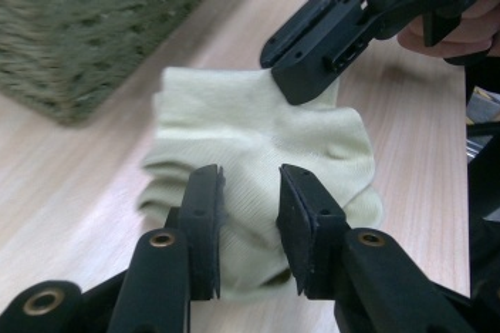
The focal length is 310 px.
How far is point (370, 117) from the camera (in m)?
0.190
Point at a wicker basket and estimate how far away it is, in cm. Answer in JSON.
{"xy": [51, 50], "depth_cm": 11.0}
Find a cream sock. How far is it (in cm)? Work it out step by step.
Location: (229, 124)
Edge pixels: (259, 294), (263, 71)
Apparent span = √((263 - 259)² + (294 - 71)²) = 223 px
True span ≈ 8.2 cm
Depth = focal length × true span / apparent span = 310 × 8.2 / 223 = 11.4 cm
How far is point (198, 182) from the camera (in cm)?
8.7
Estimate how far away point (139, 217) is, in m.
0.130
